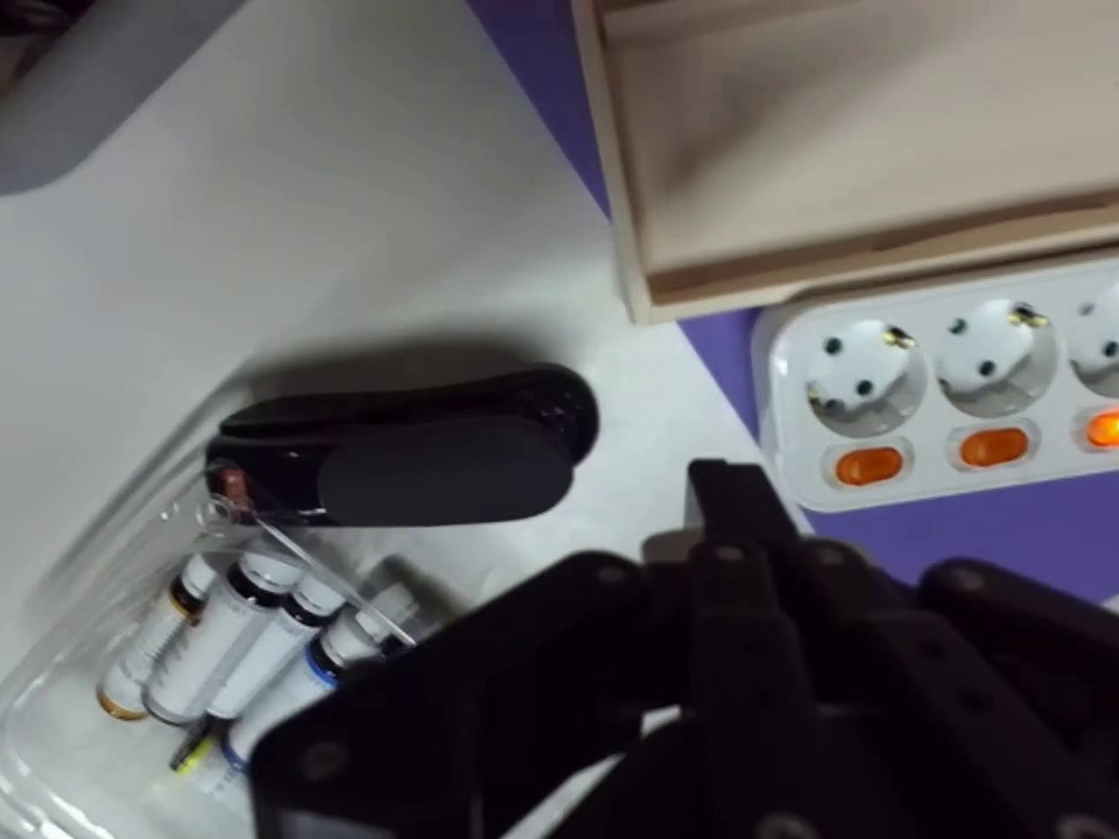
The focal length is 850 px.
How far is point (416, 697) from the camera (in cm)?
9.4
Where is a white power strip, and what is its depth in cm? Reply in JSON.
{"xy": [1050, 402], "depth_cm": 28.3}
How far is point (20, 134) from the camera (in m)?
0.29
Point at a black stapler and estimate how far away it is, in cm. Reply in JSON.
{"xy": [396, 450], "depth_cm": 27.1}
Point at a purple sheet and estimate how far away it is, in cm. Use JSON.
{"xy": [1098, 531], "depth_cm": 33.8}
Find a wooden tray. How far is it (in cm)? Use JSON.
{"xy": [618, 175], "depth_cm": 28.2}
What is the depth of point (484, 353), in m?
0.31
